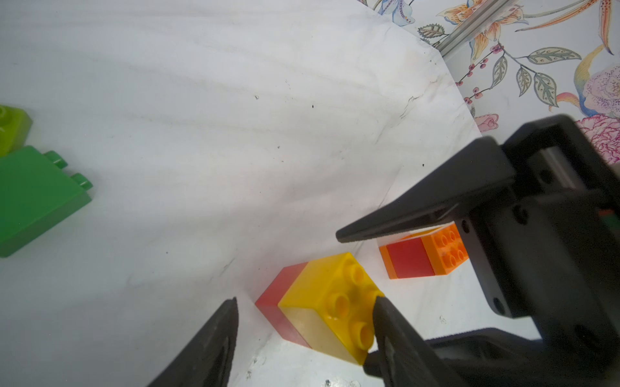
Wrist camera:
### In this picture, how far from the camera is the surface at (198, 292)? In m, please.
0.133m

### In this picture, how far from the camera is the surface at (349, 130)? In m, please.
0.271m

### In this picture, how far from the camera is the surface at (117, 24)? In m, please.
0.165m

### In this picture, how far from the camera is the surface at (54, 312)? In m, please.
0.102m

